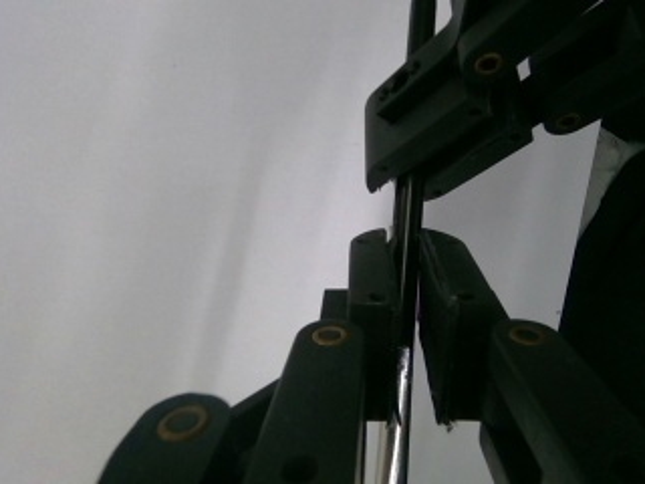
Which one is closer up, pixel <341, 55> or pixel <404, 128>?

pixel <404, 128>

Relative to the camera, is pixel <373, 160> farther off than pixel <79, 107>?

no

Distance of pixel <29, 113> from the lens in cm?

19.2

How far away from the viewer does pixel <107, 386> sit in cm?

19.0

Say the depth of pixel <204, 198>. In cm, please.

19.2

